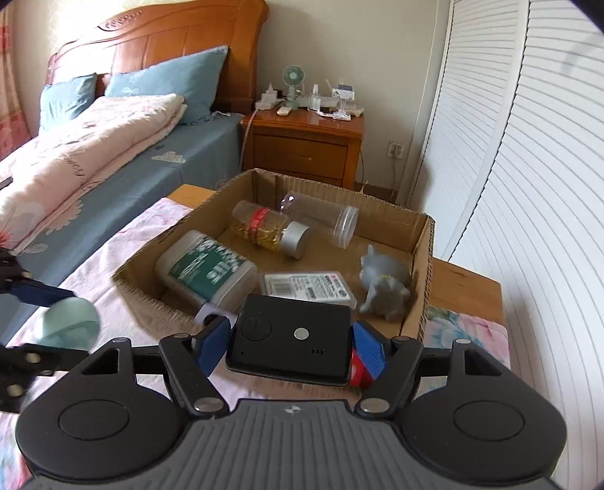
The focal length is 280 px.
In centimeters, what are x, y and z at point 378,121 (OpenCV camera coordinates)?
(42.1, -67.7, 122.2)

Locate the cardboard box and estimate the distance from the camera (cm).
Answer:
(426, 264), 25.0 cm

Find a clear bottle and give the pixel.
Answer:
(321, 217)

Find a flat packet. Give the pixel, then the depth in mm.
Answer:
[310,288], 267 mm

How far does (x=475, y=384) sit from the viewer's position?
0.187ft

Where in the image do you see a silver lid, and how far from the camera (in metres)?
(295, 240), 0.299 metres

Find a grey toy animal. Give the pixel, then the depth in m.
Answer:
(385, 292), 0.236 m

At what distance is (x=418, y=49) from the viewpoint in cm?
92.3

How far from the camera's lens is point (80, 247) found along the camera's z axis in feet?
1.55

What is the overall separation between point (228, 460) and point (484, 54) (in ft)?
3.18

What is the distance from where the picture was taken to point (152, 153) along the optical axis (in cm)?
79.4

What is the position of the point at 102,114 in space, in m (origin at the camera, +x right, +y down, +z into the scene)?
(-0.767, -0.588, 0.830)

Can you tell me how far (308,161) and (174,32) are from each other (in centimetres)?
97.4

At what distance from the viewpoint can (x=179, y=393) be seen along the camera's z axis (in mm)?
60

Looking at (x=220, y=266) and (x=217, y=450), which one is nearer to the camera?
(x=217, y=450)

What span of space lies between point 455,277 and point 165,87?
3.980ft

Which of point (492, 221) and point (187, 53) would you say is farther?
point (187, 53)

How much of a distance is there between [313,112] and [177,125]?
566mm

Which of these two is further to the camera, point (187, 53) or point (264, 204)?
point (187, 53)

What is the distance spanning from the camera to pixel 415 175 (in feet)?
4.27

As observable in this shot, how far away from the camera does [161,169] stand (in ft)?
2.37

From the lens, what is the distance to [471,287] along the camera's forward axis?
1.063 feet

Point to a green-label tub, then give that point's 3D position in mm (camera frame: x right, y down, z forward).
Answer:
[206, 268], at (-79, 8, 249)
